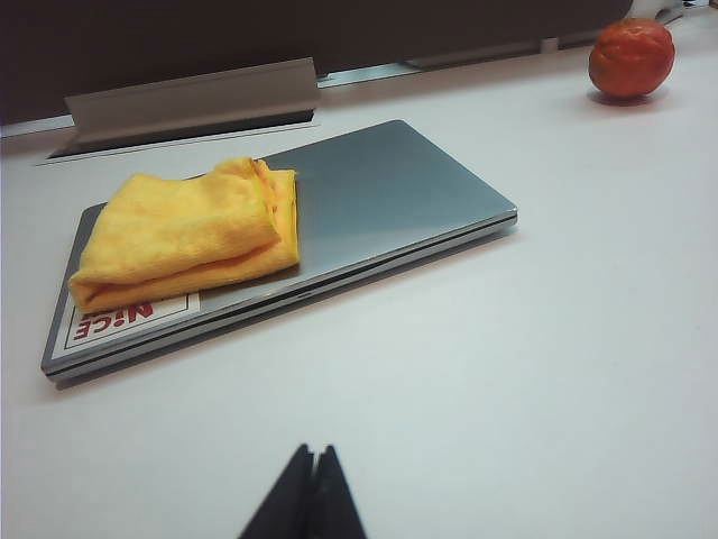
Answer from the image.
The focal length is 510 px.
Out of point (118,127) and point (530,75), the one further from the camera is point (118,127).
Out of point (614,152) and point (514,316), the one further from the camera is point (614,152).
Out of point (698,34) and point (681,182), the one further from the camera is point (698,34).
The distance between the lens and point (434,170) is 42.8cm.
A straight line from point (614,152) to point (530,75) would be 24.6cm long.
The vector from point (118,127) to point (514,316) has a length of 68.4cm.
